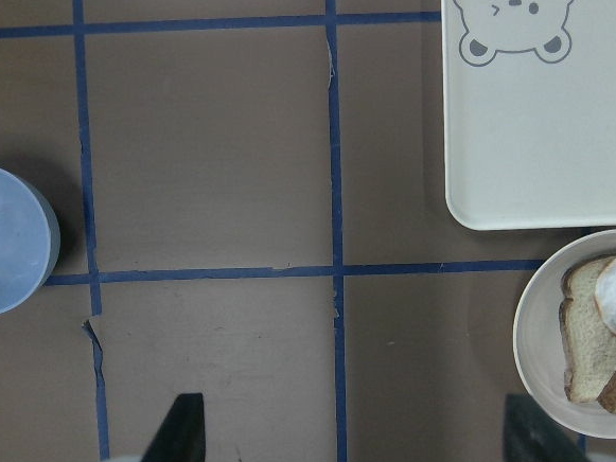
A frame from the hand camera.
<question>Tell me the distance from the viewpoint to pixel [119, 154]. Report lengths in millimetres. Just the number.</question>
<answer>479</answer>
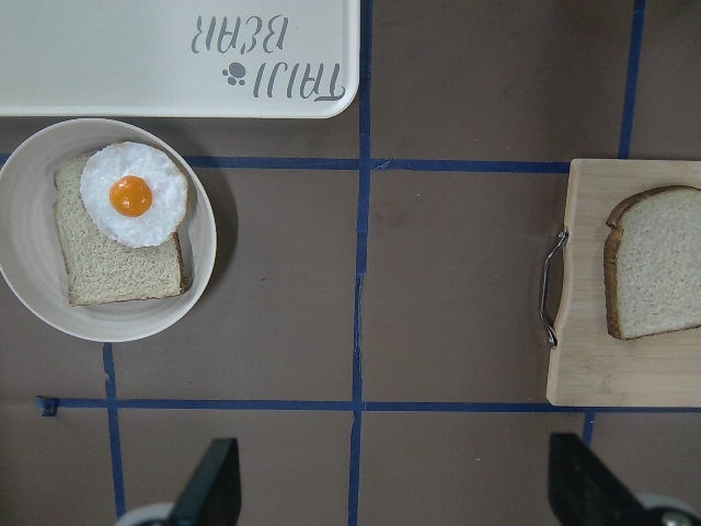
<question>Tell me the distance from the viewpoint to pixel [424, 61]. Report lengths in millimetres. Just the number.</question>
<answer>446</answer>
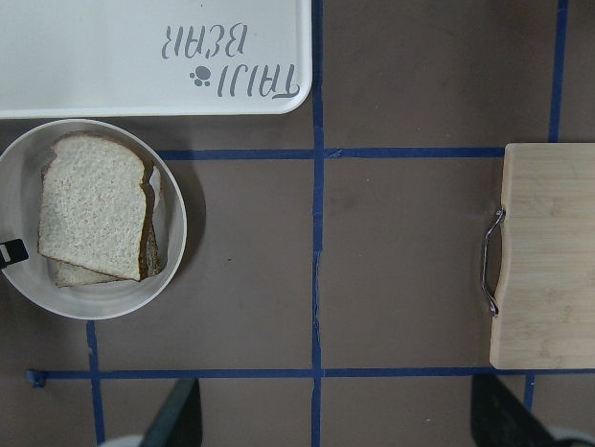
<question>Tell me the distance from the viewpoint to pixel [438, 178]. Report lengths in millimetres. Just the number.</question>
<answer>452</answer>
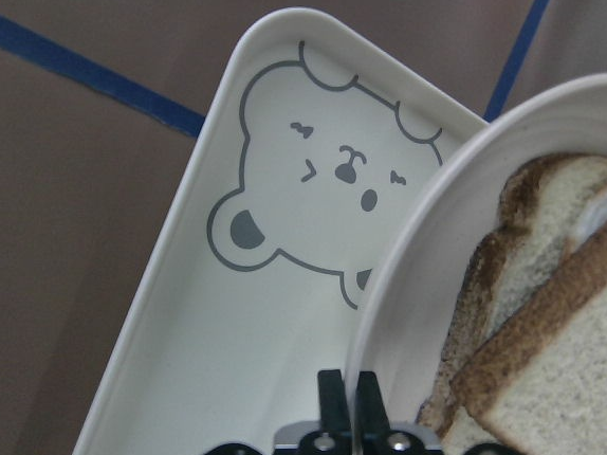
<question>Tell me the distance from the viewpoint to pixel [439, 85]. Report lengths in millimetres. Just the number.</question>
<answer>220</answer>
